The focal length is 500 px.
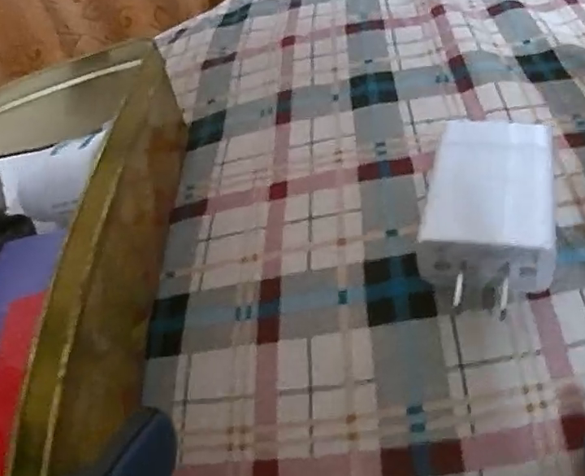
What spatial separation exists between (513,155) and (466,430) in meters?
0.08

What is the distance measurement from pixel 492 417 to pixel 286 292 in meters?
0.07

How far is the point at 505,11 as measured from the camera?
0.23m

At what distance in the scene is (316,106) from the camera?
8.56 inches

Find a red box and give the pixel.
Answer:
[8, 399]

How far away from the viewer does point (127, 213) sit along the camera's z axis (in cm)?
16.3

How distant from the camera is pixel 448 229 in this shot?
0.426ft

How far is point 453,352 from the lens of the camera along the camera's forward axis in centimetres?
12.8

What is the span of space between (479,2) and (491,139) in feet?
0.46

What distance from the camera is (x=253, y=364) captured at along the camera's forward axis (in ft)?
0.48

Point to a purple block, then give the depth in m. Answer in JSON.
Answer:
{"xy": [16, 277], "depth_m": 0.162}

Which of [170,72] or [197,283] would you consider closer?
[197,283]

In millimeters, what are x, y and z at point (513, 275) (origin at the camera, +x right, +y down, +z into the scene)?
(61, 10, 127)

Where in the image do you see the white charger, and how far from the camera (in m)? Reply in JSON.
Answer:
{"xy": [491, 211], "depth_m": 0.129}

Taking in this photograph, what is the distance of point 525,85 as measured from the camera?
0.624 feet

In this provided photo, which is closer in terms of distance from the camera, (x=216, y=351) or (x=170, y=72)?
(x=216, y=351)

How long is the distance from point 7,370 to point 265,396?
0.07 metres

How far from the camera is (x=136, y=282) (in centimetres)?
16.3

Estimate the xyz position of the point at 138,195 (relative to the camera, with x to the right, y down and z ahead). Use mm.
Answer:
(-56, -16, 174)

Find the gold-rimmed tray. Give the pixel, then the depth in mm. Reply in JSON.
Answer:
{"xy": [101, 236], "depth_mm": 143}

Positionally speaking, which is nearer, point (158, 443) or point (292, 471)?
point (158, 443)
